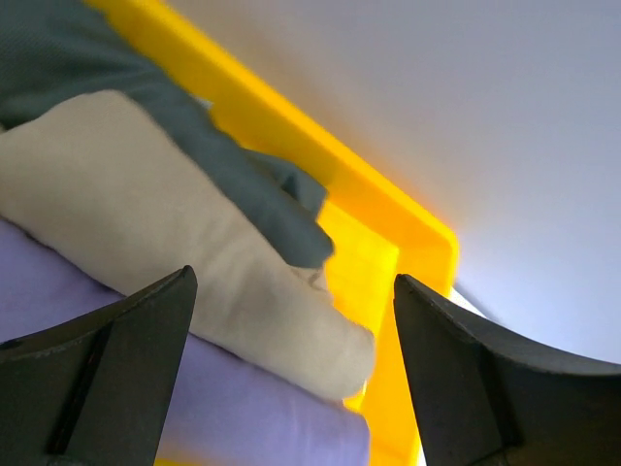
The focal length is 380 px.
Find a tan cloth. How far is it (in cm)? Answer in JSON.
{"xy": [95, 180], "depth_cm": 16.1}
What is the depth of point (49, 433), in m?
0.07
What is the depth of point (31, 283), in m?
0.17
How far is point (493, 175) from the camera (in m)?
0.28
